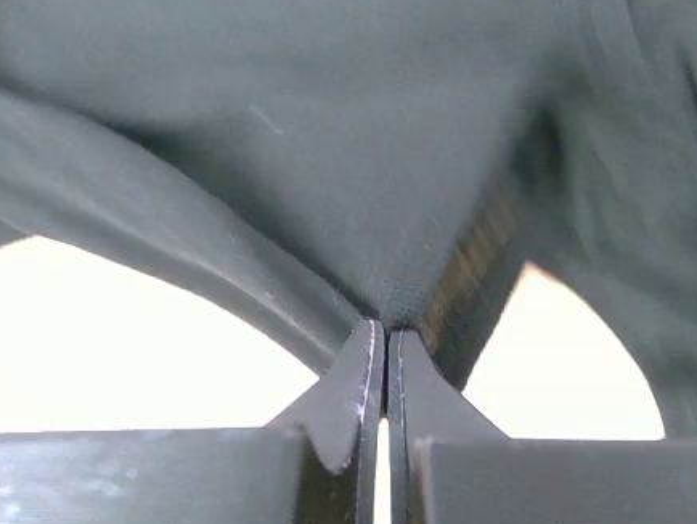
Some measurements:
Euclidean distance the surface at column 273, row 8 to the surface at column 84, row 389: 22.4 centimeters
Euclidean the surface at column 164, row 124–the surface at column 649, row 192: 18.8 centimeters
the surface at column 259, row 224 distance from the surface at column 275, row 240: 1.0 centimeters
measured depth of the surface at column 259, row 224: 23.7 centimeters
closest to lens, the surface at column 273, row 8 or the surface at column 649, row 192: the surface at column 649, row 192
the surface at column 127, row 15 depth from viewpoint: 27.3 centimeters
